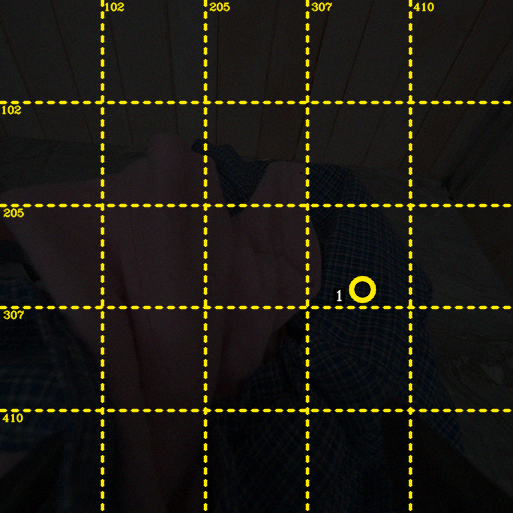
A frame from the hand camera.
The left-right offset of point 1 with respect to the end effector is 75 millimetres to the right.
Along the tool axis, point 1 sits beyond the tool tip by 83 millimetres.
